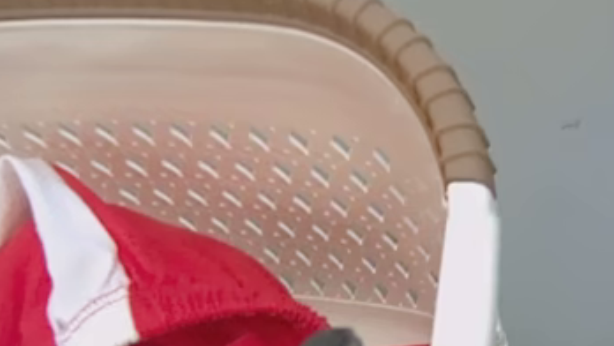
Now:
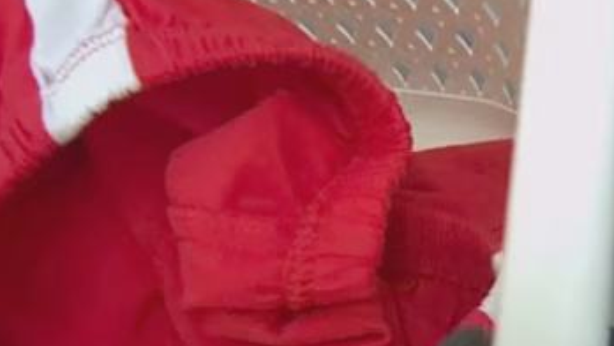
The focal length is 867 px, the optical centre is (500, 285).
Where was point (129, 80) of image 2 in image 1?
[130, 334]
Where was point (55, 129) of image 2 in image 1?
out of view
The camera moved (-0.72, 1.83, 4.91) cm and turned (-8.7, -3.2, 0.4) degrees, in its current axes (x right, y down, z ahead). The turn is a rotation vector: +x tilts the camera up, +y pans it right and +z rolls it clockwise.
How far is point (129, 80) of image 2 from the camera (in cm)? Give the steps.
Same point in image 1: (130, 334)
Lens distortion: small
Without the rotation = (130, 334) rotated by (8.7, 3.2, -0.4) degrees = (185, 205)
Parallax in y = 205 - 80 = 125 px
Pixels from centre = 205 - 285 = -80 px
Depth = (focal length * move down - pixels from centre * move ahead) / parallax = (867 * 1.83 - (-80) * 4.91) / 125 = (1586.61 - (-392.8)) / 125 = 1979.41 / 125 = 15.8 cm
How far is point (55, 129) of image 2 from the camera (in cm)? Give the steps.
Same point in image 1: out of view, so can't triangulate
Depth by eye: about 16.5 cm
